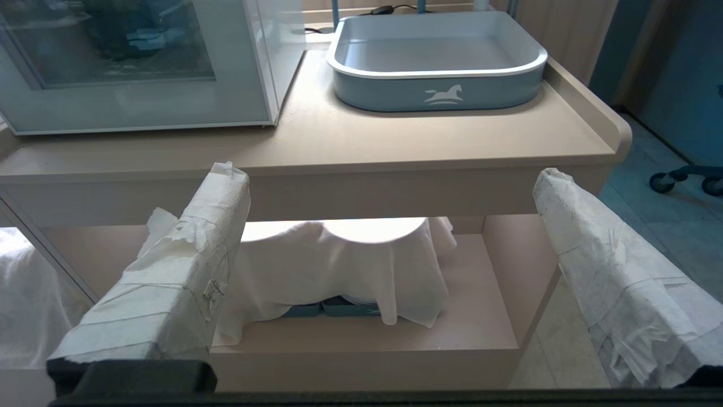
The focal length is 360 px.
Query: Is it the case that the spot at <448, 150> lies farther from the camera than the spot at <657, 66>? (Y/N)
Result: N
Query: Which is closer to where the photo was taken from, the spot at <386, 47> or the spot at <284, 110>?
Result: the spot at <284, 110>
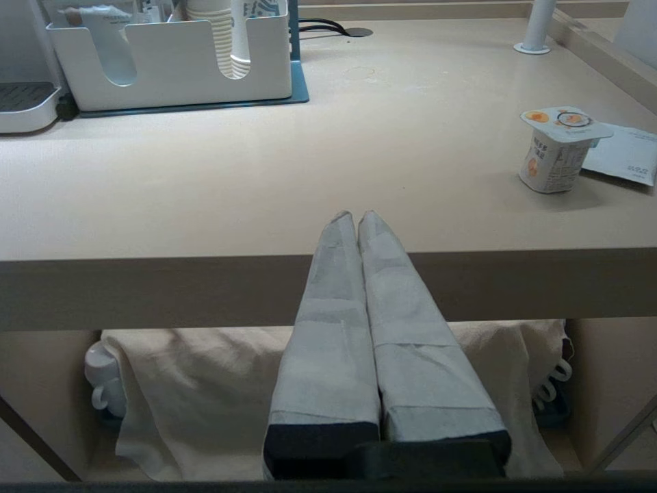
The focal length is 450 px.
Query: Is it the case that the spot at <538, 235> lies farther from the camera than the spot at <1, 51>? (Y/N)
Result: N
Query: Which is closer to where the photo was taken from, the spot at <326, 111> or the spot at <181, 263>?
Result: the spot at <181, 263>
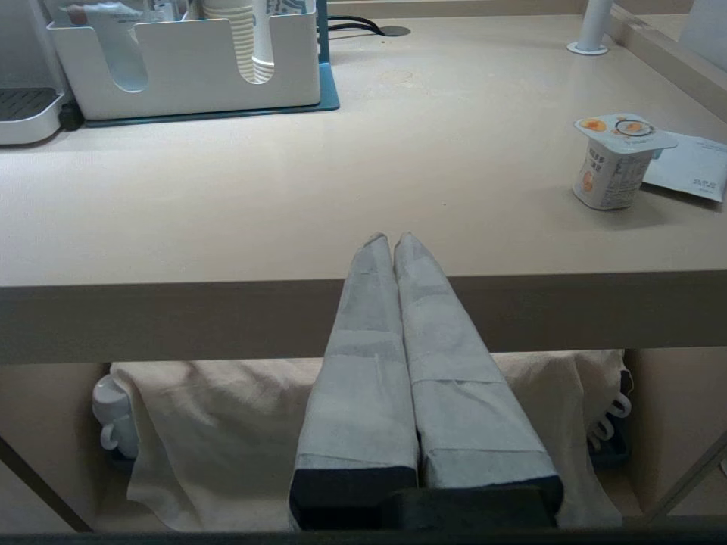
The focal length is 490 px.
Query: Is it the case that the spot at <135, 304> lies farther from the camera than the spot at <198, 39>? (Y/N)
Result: N
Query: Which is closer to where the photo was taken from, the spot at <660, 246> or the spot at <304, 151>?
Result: the spot at <660, 246>
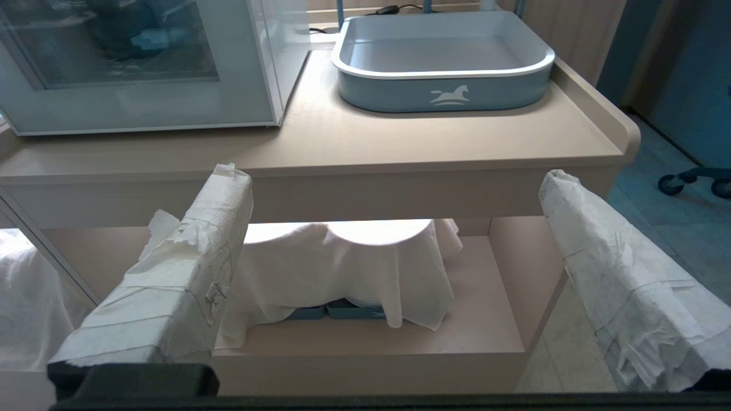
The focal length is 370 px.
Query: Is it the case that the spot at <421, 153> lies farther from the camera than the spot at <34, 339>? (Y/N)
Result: N
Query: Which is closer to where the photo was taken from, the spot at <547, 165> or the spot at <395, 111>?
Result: the spot at <547, 165>
